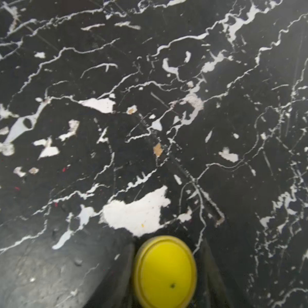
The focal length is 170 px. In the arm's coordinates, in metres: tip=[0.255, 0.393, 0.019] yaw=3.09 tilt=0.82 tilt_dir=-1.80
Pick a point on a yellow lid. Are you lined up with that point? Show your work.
Yellow lid: at (165, 272)
Spot straight below the gripper: (171, 254)
Error right in the image ≈ -0.005 m
Error up in the image ≈ -0.006 m
Image right, in the arm's axes = (cos(yaw), sin(yaw)) = (cos(3.09), sin(3.09)) = (-0.999, 0.052)
Image up, in the arm's axes = (-sin(yaw), cos(yaw)) = (-0.052, -0.999)
Move = error right × image right + error up × image up = -0.005 × (-0.999, 0.052) + (-0.006) × (-0.052, -0.999) = (0.005, 0.006) m
New position = tip + move = (0.255, 0.393) + (0.005, 0.006) = (0.260, 0.399) m
Distance to move = √(0.005² + 0.006²) = 0.008 m
Lined up (within 0.02 m)? 0.008 < 0.02, so yes
